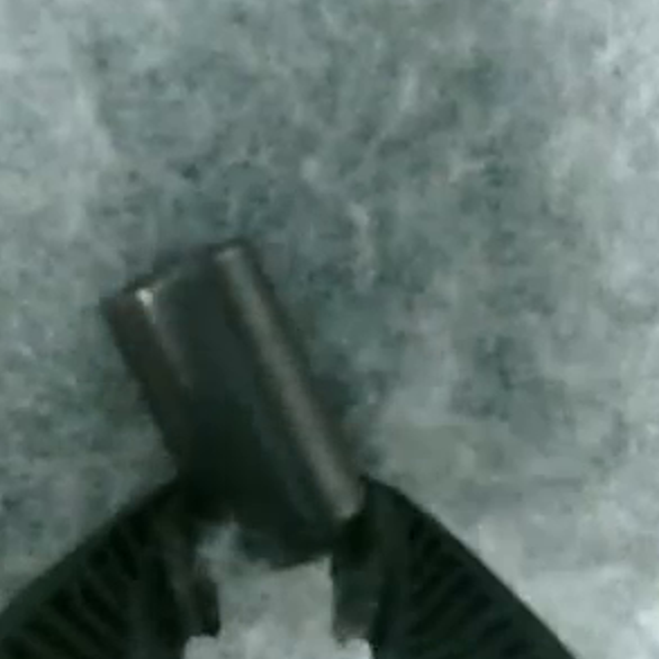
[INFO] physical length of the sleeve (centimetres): 3.8
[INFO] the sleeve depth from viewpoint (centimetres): 11.6
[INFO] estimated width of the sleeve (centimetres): 2.0
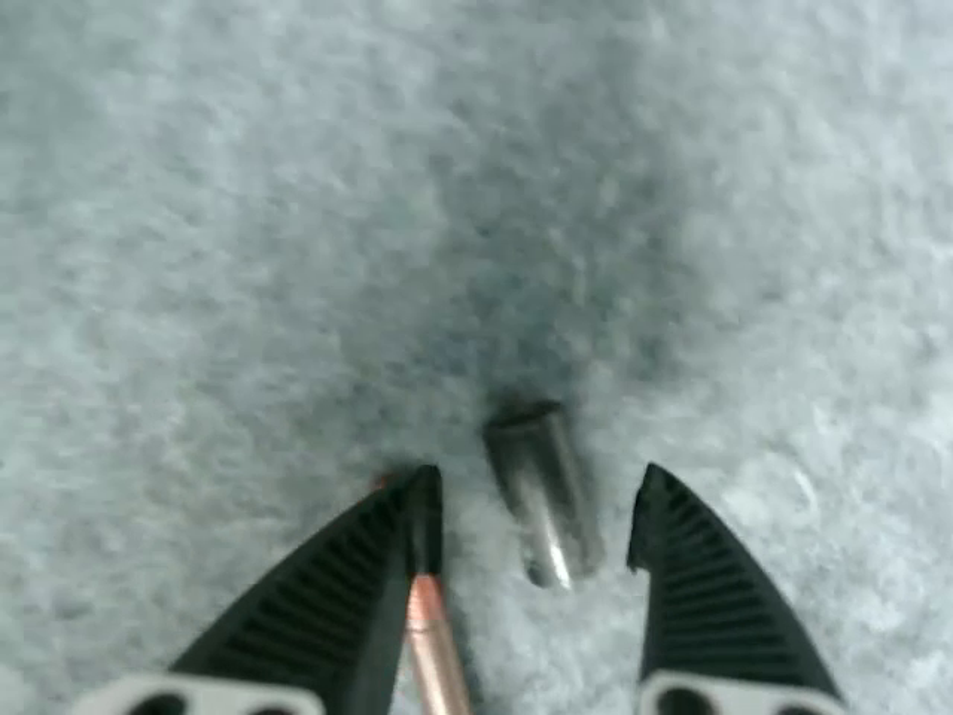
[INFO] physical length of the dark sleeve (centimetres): 3.7
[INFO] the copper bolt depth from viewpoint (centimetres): 13.4
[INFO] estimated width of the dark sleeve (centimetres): 1.8
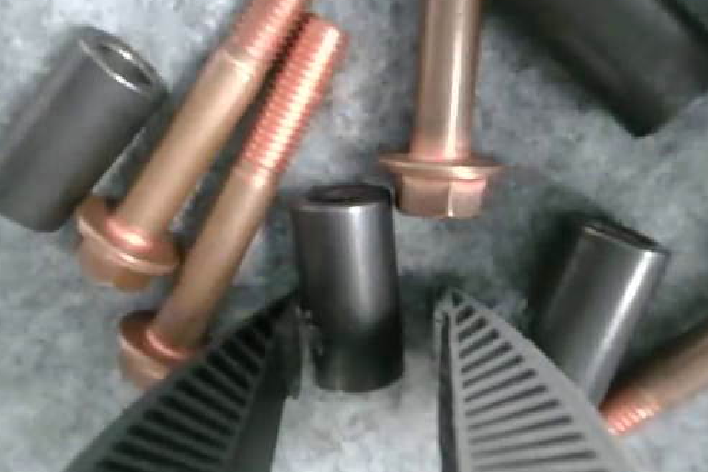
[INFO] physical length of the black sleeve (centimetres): 3.9
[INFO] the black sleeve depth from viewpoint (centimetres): 11.6
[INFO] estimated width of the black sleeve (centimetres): 1.8
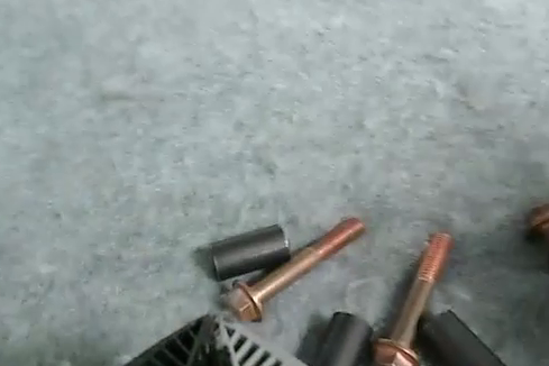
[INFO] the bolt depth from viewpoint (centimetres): 21.6
